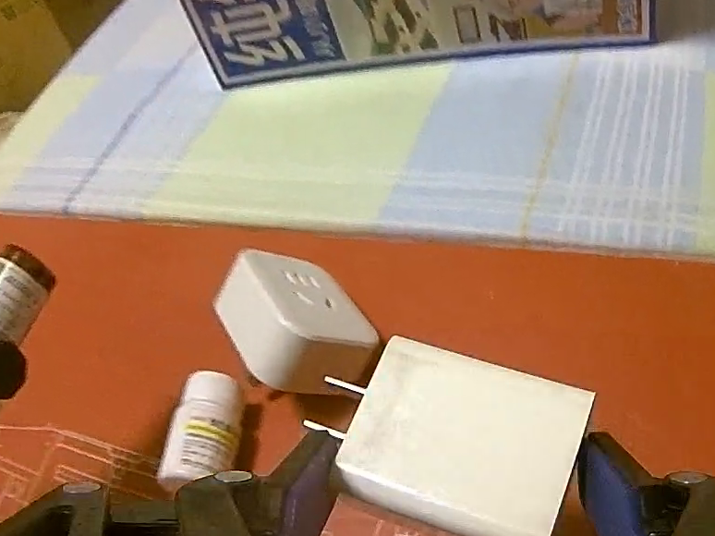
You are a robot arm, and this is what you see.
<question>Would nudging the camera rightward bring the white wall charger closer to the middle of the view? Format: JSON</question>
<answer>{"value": "yes"}</answer>
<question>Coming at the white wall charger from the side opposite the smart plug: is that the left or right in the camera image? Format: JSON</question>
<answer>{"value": "right"}</answer>
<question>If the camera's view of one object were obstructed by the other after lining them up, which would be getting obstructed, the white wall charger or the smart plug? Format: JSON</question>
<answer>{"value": "the smart plug"}</answer>
